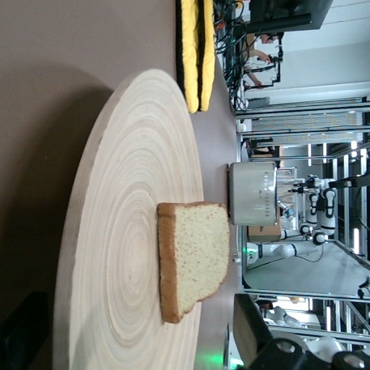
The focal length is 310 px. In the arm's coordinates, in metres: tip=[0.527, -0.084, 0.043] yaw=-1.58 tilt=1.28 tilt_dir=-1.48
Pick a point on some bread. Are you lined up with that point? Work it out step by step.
Bread: pixel (195, 255)
Spot straight below the gripper: (92, 294)
Gap right in the picture ≈ 0.177 m
Gap up in the picture ≈ -0.016 m (as if seen from straight overhead; perspective puts the point's pixel above the landing spot)
Picture right, in the arm's axes = (cos(yaw), sin(yaw)) = (cos(-1.58), sin(-1.58)) = (-0.009, -1.000)
Picture up, in the arm's axes = (-sin(yaw), cos(yaw)) = (1.000, -0.009)
Move = gap right × picture right + gap up × picture up = 0.177 × (-0.009, -1.000) + (-0.016) × (1.000, -0.009) = (-0.018, -0.177) m
Goal = tip + move = (0.527, -0.084) + (-0.018, -0.177) = (0.509, -0.261) m
Distance to move = √((-0.018)² + (-0.177)²) = 0.178 m
Lined up (within 0.02 m)? 0.178 ≥ 0.02, so no
